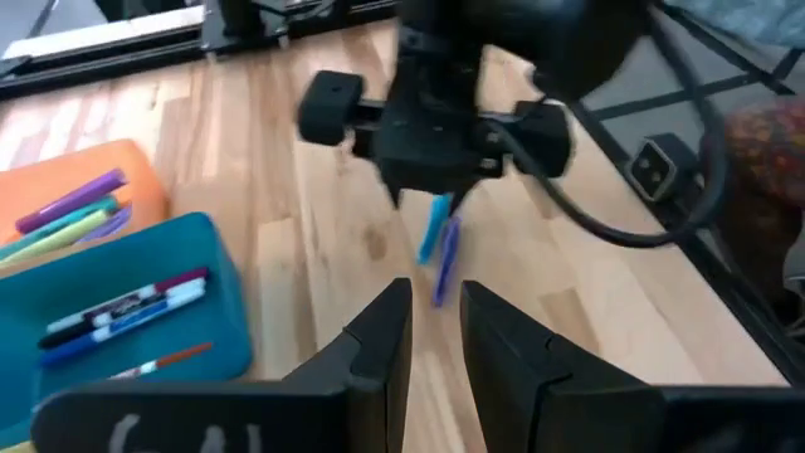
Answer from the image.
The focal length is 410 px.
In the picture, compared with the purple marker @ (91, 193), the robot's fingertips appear lower.
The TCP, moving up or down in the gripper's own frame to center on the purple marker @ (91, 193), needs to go 48 millimetres down.
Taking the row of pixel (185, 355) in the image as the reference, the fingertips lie above it.
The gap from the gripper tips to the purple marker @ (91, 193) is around 443 millimetres.
